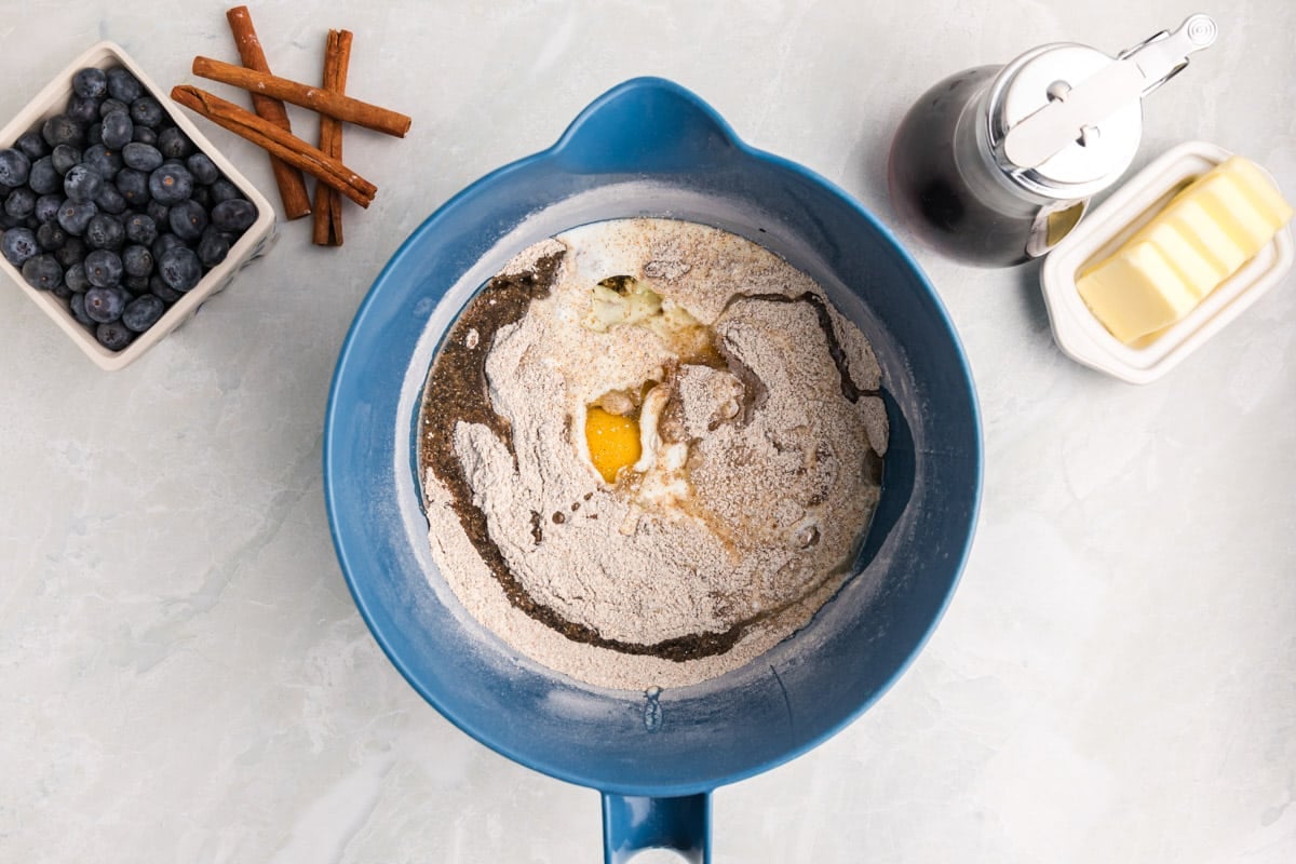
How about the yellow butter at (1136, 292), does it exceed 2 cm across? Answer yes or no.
yes
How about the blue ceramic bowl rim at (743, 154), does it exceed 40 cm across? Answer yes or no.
no
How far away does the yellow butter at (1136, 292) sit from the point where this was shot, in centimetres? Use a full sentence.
The yellow butter at (1136, 292) is at a depth of 43.2 cm.
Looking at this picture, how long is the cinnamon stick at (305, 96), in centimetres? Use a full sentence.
The estimated length of the cinnamon stick at (305, 96) is 8.3 cm.
